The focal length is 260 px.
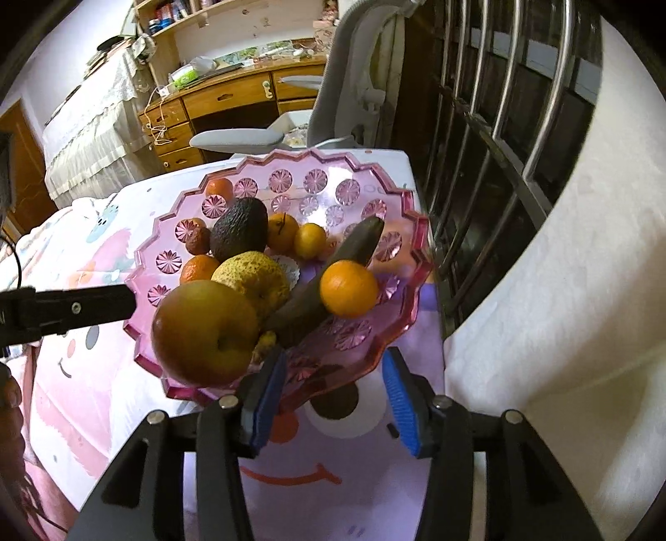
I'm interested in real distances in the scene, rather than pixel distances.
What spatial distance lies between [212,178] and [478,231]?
1.467ft

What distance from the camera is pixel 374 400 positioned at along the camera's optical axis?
7.45 inches

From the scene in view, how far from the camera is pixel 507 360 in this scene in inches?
3.51

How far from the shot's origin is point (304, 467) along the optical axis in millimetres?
163

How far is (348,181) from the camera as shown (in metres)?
0.254

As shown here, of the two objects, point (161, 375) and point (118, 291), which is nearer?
point (118, 291)

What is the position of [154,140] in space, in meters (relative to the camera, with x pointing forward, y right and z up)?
(1.010, -1.032, 0.840)

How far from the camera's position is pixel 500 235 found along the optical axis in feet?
1.078

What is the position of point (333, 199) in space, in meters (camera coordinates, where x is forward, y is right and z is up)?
(0.265, -0.001, 0.093)

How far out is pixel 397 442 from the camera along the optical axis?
16.9cm

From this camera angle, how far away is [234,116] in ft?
3.283

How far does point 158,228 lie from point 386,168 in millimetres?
318

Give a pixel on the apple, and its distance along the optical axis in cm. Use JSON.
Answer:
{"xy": [206, 333], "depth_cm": 12.2}

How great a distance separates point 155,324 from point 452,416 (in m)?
0.147

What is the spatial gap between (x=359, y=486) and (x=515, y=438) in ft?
0.499

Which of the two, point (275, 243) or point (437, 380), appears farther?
point (275, 243)

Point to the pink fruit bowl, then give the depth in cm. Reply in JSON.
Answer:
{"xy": [410, 266], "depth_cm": 18.1}

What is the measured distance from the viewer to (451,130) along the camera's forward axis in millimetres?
486

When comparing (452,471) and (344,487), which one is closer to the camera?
(452,471)
